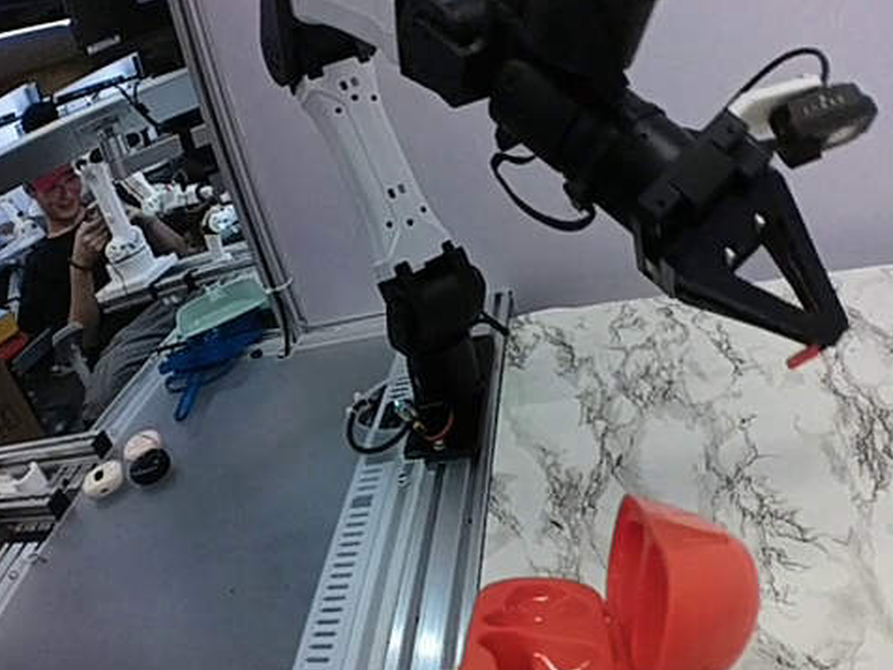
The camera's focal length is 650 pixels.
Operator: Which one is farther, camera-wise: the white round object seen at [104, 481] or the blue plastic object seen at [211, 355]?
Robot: the blue plastic object
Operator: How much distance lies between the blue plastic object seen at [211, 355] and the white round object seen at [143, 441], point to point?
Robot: 7.1 inches
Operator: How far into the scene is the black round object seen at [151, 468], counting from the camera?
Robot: 23.8 inches
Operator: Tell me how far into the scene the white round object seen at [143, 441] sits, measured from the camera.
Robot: 25.4 inches
